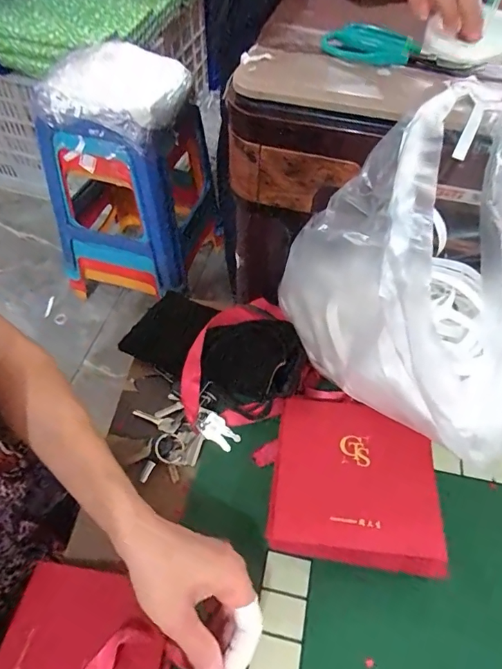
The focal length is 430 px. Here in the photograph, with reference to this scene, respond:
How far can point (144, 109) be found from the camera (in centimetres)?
81.2

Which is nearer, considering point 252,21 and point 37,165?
point 252,21

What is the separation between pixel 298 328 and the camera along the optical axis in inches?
17.06

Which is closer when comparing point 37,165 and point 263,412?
point 263,412

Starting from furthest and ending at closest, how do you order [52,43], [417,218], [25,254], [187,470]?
1. [25,254]
2. [52,43]
3. [187,470]
4. [417,218]

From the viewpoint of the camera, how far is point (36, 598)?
0.36m

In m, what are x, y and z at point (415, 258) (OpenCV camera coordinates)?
(0.094, -0.043, 0.243)

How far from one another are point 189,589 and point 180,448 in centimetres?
15.5

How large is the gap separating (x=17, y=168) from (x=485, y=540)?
158.2 cm

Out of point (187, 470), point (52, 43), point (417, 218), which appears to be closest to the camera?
point (417, 218)

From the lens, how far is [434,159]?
0.918 ft

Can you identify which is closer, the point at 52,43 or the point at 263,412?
the point at 263,412

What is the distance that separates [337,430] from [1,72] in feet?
4.32

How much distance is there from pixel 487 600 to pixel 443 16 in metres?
0.53

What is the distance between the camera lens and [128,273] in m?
1.07

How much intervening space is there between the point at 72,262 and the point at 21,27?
0.62 m

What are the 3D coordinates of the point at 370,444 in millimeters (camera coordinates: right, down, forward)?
(114, 105, 408)

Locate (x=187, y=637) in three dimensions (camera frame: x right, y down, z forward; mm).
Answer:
(-44, 208, 294)

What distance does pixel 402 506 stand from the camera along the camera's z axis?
14.39 inches

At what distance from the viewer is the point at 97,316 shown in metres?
1.18

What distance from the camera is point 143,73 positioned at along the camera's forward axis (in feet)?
2.78

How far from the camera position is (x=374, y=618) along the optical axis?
365 millimetres

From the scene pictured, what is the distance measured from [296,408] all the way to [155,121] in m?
0.65
